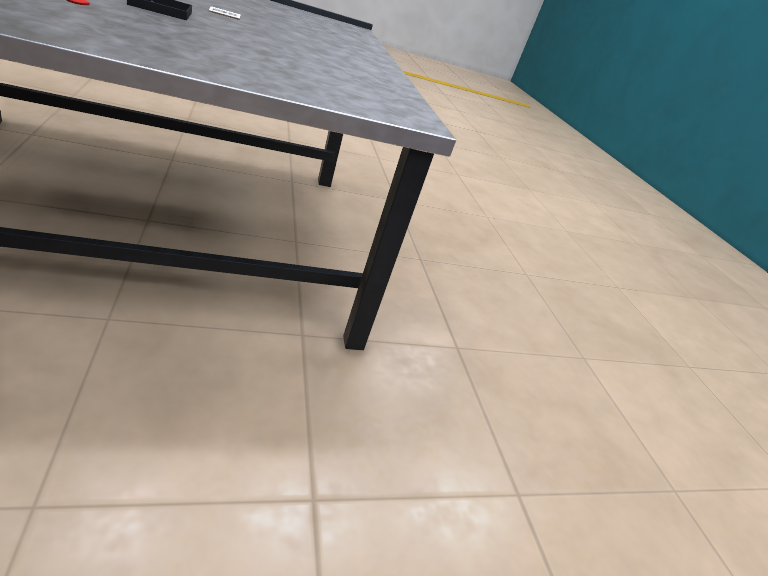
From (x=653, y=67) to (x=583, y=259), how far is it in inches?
130.31

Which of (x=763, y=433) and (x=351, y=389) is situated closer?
(x=351, y=389)

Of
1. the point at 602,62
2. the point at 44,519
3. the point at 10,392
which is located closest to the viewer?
the point at 44,519

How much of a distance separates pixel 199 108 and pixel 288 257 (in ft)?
5.37

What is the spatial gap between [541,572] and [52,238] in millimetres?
1603

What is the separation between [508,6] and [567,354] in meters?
6.61

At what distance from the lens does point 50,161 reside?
2.08m

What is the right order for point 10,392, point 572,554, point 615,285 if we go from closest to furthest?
point 10,392, point 572,554, point 615,285

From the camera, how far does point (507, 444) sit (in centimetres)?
152.9

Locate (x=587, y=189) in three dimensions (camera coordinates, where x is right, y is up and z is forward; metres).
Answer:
(1.720, 0.832, 4.033)

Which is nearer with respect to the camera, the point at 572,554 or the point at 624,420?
the point at 572,554

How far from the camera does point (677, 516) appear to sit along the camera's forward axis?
1.49m

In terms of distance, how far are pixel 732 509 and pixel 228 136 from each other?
2514 mm

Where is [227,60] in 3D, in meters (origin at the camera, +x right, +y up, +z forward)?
(-0.397, 0.577, 1.211)

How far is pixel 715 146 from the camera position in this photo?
4147 mm

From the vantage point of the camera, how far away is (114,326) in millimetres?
1460

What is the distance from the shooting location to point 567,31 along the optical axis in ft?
20.72

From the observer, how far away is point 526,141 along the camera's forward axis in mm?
4757

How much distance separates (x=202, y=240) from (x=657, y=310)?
92.06 inches

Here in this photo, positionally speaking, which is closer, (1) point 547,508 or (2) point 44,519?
(2) point 44,519

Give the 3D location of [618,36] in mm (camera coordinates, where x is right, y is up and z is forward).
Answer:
(2660, 2853, 5412)

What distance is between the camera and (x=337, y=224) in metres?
2.35

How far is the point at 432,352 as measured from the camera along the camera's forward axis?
70.25 inches
